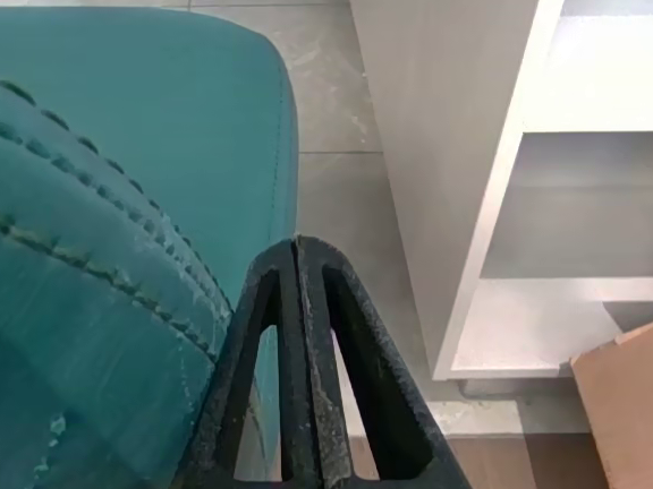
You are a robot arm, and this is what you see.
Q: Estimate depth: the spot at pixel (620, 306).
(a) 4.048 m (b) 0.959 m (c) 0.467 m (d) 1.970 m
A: b
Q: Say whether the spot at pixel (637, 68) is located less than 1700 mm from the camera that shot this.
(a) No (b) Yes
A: b
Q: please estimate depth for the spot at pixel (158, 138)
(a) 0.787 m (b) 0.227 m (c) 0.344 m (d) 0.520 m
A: c
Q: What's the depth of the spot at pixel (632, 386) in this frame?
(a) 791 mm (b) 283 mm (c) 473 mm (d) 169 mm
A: a
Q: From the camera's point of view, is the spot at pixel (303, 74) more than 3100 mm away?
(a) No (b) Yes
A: a
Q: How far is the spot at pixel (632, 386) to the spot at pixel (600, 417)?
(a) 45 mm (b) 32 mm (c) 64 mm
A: a
